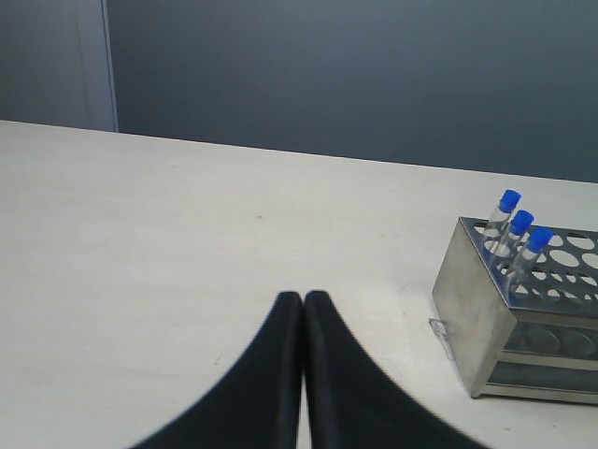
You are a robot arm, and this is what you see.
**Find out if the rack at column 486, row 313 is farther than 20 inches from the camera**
No.

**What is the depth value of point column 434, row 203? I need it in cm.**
63 centimetres.

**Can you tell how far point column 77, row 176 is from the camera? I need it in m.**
0.58 metres.

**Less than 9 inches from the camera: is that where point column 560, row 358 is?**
No.

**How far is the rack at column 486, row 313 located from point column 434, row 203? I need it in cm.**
31 centimetres.

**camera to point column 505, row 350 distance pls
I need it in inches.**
13 inches.

